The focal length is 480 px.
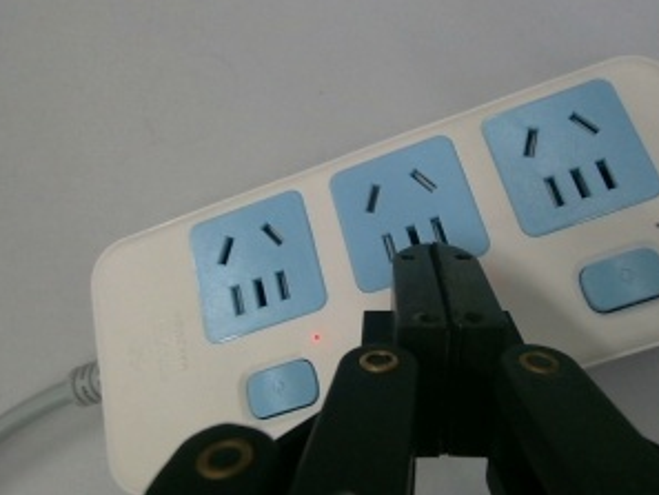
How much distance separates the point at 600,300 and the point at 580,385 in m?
0.05

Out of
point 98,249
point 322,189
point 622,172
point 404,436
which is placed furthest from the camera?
point 98,249

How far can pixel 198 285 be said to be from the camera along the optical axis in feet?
0.44

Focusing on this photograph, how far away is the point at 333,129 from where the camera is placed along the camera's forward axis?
166 mm

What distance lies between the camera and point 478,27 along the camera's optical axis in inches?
6.27

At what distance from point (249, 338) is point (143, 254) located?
0.04 meters

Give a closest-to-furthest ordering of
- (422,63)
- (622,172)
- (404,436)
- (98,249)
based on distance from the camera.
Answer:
(404,436), (622,172), (422,63), (98,249)

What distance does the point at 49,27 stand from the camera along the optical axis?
225mm

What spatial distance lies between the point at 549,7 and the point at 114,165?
0.547 ft

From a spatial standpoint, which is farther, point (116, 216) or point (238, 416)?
point (116, 216)

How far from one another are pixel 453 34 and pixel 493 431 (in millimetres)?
137

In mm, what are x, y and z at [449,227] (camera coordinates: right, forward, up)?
(29, 116, 5)

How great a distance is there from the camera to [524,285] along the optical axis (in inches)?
4.20

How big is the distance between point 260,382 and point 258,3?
0.15 m

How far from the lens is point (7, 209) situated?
203 mm

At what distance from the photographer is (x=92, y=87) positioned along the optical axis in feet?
0.68

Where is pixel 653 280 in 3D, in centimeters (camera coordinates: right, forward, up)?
(7.1, 9.8, -0.7)

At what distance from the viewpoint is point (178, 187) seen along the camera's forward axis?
0.592ft

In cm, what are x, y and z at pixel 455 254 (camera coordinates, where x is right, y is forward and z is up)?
(2.6, 9.8, -0.1)

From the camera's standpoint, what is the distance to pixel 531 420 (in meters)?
0.06

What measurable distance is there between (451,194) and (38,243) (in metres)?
0.16

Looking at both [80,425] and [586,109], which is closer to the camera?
[586,109]
